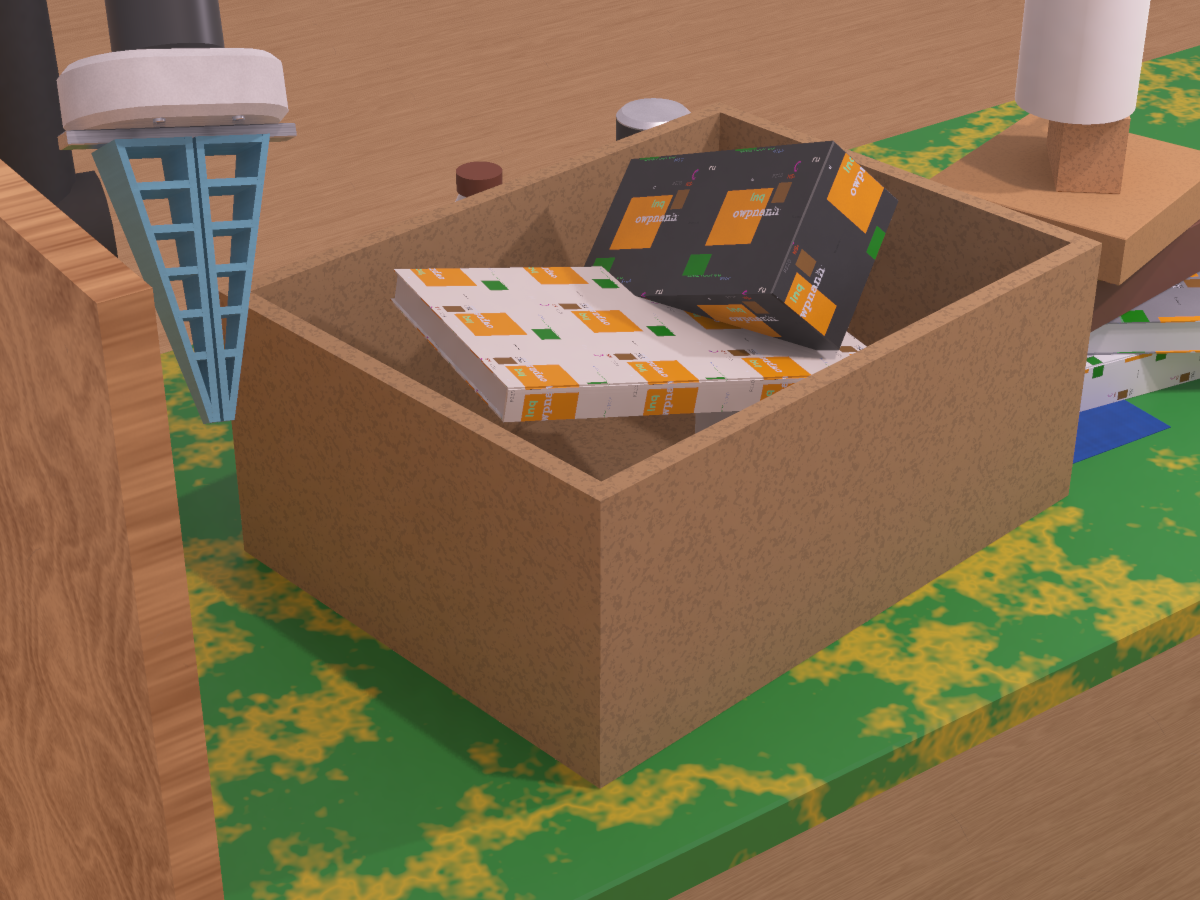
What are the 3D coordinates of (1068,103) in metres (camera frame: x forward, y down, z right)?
(1.340, -0.217, 0.293)

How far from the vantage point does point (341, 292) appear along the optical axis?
3.993 feet

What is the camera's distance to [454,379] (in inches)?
51.59

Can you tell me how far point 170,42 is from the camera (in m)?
0.859

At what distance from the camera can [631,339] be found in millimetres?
1158

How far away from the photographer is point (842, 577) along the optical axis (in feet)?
3.806

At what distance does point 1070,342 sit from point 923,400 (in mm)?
139

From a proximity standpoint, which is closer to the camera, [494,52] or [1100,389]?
[1100,389]

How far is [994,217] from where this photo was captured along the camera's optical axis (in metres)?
1.259

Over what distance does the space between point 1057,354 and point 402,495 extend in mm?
396

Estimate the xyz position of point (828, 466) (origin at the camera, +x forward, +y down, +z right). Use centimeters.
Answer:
(110.9, 0.9, 11.8)

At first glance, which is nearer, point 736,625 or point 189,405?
point 736,625

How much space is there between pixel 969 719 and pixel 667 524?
22.1 centimetres

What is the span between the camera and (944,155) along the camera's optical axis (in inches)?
69.55

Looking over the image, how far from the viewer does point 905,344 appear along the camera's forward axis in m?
1.117

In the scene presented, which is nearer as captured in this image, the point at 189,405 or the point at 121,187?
the point at 121,187

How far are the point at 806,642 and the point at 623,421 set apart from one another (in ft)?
0.892
